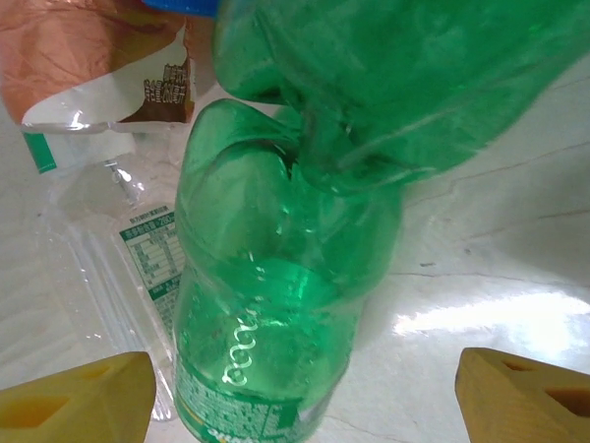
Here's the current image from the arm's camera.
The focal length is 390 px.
Order the point at [160, 215] and the crumpled green bottle at [283, 313] by distance to the camera: which is closest? -> The crumpled green bottle at [283, 313] is closer.
When you look at this photo, can you tell me which of the two, the point at [394, 360] or the point at [169, 190], is positioned farther away from the camera that took it? -> I'd go with the point at [169, 190].
Check which of the point at [165, 259] and the point at [350, 167] is farther from the camera. -> That's the point at [165, 259].
Estimate the distance from the camera to the point at [287, 238]. Measure in centimeters. -> The depth is 8.7cm.
For this image, determine the depth of the point at [413, 167]. Measure in centimeters. -> 7.2cm.
